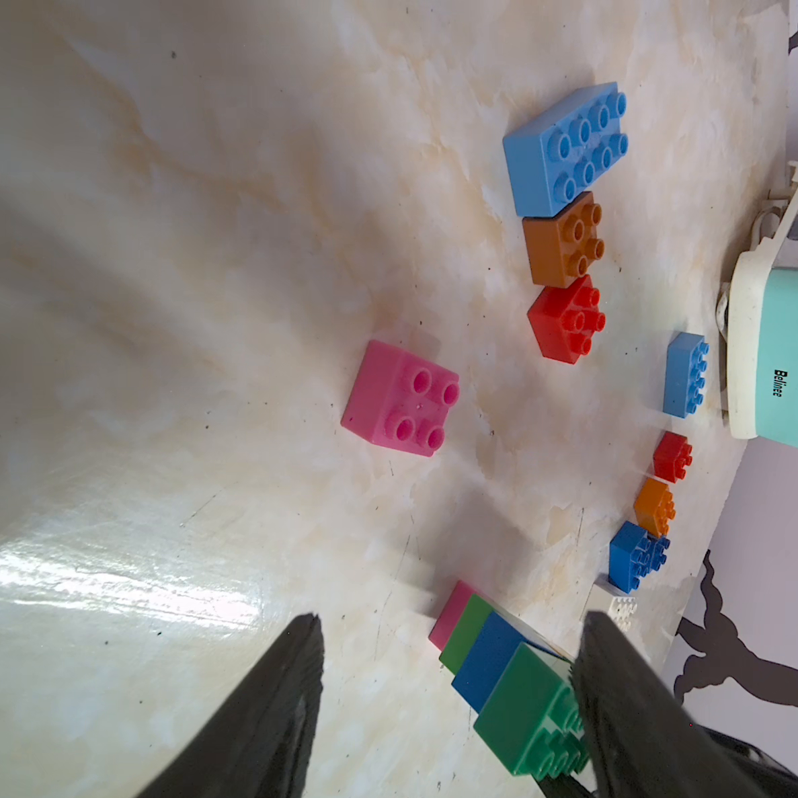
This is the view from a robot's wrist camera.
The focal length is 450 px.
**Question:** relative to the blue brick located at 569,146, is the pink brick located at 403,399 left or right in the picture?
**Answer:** left

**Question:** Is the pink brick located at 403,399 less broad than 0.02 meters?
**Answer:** no

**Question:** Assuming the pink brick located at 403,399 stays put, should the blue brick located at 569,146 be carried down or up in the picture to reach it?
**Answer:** down

